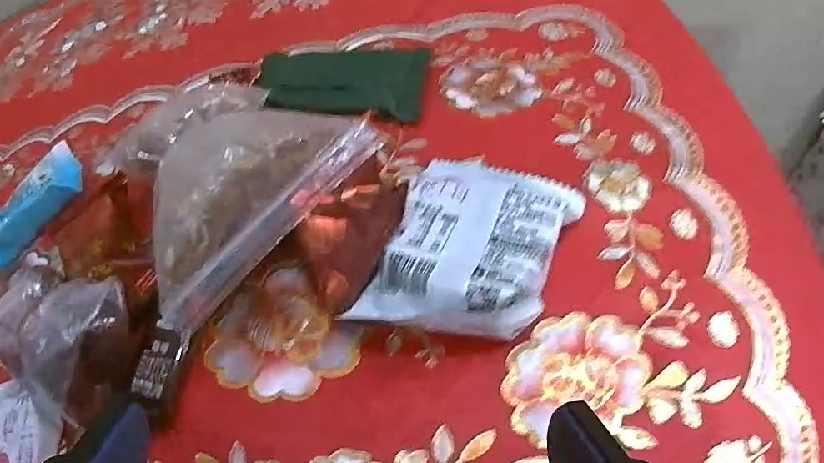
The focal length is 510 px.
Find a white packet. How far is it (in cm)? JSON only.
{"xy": [467, 258], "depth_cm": 15.6}
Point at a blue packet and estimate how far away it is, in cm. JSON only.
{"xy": [45, 190], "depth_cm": 23.6}
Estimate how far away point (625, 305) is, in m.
0.158
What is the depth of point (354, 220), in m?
0.169
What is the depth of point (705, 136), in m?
0.185
